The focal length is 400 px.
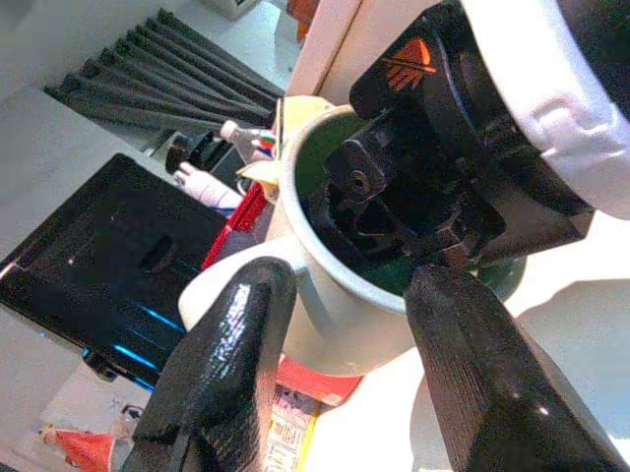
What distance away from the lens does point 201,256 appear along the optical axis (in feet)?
2.221

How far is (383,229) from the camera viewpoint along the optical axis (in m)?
0.134

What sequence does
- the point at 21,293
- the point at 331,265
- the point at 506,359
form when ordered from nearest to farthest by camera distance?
the point at 506,359
the point at 331,265
the point at 21,293

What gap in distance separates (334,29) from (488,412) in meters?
0.539

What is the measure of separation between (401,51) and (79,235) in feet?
2.199

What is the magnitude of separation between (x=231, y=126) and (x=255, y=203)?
0.134m

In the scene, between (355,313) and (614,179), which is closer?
(614,179)

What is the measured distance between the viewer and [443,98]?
0.097 metres

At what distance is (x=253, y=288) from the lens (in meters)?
0.075

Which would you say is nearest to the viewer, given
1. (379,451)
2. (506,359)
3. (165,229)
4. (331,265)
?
(506,359)

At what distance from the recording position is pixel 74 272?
606 millimetres

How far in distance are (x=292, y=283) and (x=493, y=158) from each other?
5.6 cm

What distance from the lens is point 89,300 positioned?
597mm

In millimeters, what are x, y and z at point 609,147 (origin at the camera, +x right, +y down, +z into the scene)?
(51, -16, 69)

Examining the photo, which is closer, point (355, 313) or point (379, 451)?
point (355, 313)

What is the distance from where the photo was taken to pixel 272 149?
62.1 cm

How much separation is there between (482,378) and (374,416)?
0.987 ft

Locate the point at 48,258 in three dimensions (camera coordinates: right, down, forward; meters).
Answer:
(-0.411, 0.033, 0.605)

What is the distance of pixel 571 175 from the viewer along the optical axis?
7.8 cm

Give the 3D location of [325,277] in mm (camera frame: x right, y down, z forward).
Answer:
(2, 12, 114)

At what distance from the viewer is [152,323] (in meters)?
0.612

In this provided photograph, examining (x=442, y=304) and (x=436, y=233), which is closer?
(x=442, y=304)

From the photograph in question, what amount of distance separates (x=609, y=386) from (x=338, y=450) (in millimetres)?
267
